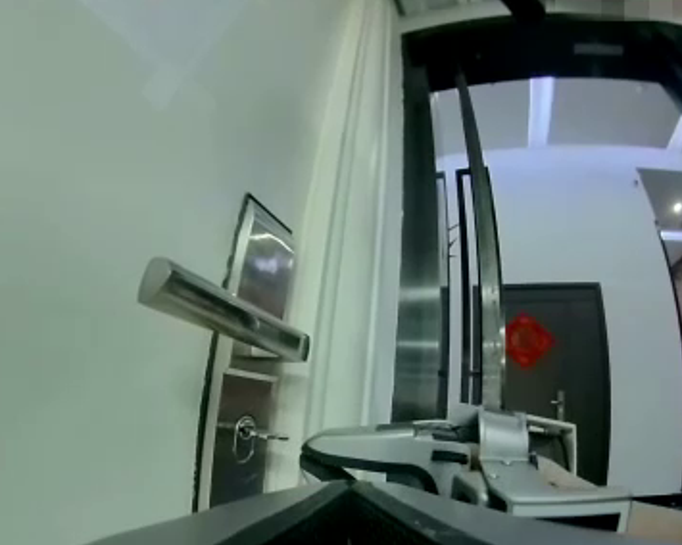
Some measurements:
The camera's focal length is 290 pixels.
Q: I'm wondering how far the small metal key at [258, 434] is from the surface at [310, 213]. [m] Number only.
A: 0.245
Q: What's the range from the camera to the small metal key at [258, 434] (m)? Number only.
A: 0.211
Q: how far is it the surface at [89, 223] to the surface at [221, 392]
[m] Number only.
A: 0.143
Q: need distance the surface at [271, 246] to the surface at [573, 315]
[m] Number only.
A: 5.050
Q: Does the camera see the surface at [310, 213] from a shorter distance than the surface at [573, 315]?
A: Yes
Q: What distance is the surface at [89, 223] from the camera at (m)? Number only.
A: 0.138
